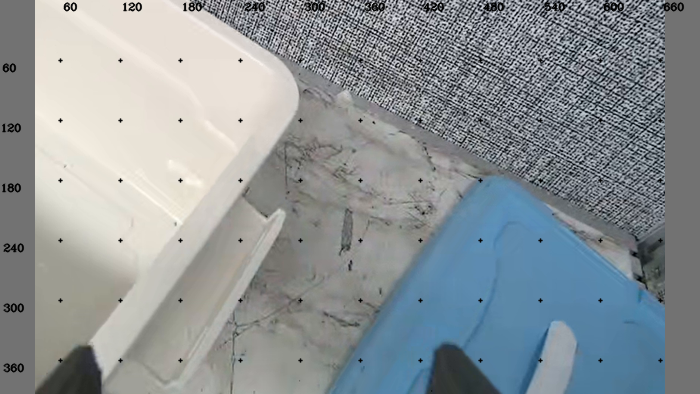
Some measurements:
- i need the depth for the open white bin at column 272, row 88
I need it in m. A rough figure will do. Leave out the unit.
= 0.30
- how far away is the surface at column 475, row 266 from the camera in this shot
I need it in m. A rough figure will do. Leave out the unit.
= 0.49
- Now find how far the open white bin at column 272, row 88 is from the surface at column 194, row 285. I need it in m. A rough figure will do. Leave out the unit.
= 0.12
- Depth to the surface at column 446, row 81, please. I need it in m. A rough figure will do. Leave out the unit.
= 0.58
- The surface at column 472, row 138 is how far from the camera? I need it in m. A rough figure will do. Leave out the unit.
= 0.62
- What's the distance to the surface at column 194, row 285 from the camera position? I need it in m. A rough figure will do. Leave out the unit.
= 0.24
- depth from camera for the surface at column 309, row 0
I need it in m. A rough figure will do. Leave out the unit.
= 0.54
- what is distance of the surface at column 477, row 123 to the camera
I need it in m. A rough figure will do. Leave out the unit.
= 0.60
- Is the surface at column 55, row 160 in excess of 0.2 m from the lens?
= yes
